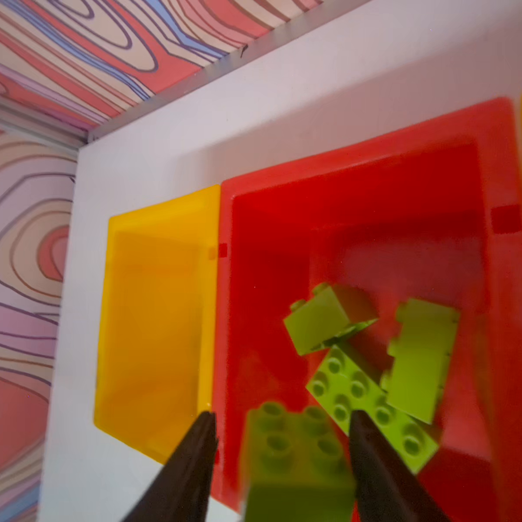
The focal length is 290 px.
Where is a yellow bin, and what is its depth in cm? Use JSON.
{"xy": [160, 274], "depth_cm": 24.7}
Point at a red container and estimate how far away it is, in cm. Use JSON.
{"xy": [409, 247], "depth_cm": 16.3}
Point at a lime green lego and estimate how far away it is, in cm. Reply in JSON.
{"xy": [328, 318], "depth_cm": 14.0}
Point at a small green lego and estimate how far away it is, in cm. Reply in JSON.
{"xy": [343, 386], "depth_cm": 15.8}
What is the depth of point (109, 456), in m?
0.339
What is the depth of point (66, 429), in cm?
41.6
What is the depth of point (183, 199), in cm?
17.2
